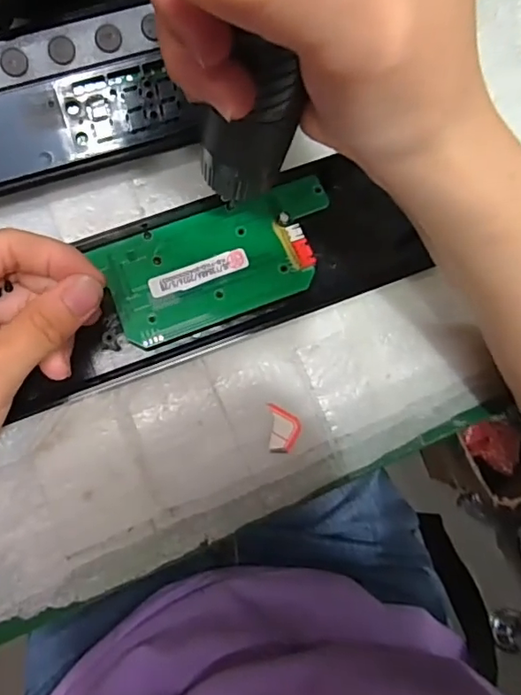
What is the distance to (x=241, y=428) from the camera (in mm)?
270

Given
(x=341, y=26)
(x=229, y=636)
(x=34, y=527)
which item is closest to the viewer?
(x=341, y=26)

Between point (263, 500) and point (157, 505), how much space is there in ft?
0.164

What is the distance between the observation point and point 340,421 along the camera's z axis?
28.1cm

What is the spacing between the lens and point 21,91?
22.1 cm

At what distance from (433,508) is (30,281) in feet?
3.544

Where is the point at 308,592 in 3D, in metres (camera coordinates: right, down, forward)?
(0.026, 0.156, 0.390)

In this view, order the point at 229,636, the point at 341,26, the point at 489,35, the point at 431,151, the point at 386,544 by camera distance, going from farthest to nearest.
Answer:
the point at 386,544 > the point at 229,636 > the point at 489,35 > the point at 431,151 > the point at 341,26

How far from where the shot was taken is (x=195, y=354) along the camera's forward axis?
264 mm

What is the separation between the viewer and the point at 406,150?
0.145 metres

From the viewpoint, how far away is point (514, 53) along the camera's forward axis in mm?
311

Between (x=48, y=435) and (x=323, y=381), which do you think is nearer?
(x=48, y=435)

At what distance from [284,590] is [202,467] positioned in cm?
16.3

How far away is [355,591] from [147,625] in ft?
0.460

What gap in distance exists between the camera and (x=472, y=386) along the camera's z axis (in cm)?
29.6

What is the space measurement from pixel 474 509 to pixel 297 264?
0.980 meters

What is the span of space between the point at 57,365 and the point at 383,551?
32.0cm

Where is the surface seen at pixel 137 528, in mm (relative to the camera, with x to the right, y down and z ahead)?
(-60, 82, 262)

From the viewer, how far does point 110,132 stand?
9.34 inches

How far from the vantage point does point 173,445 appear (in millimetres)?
262

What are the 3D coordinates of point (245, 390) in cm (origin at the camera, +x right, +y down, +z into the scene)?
(-1.0, 1.9, 27.0)

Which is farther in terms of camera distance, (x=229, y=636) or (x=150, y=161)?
(x=229, y=636)

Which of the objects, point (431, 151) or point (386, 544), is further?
point (386, 544)
